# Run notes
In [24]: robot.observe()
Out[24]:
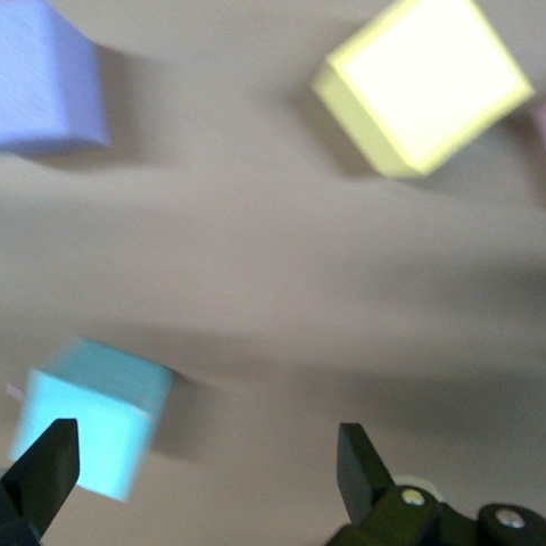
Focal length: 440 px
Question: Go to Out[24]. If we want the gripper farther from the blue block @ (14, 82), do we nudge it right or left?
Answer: right

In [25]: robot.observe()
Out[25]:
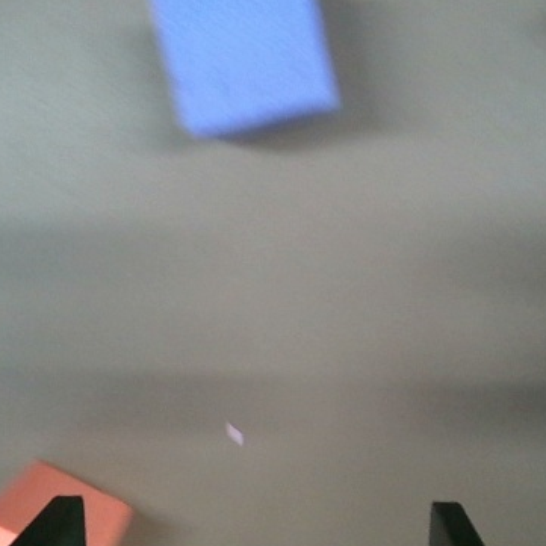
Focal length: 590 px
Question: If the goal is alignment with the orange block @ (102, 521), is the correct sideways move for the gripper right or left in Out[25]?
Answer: left

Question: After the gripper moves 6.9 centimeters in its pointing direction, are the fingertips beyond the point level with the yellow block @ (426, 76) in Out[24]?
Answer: Yes

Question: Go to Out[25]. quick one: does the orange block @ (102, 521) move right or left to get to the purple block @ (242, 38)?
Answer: right

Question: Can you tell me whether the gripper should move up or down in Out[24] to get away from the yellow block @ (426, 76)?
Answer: down

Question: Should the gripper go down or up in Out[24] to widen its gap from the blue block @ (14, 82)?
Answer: down

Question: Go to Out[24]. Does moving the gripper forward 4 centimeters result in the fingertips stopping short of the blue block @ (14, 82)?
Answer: Yes

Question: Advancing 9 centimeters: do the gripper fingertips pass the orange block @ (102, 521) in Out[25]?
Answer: No

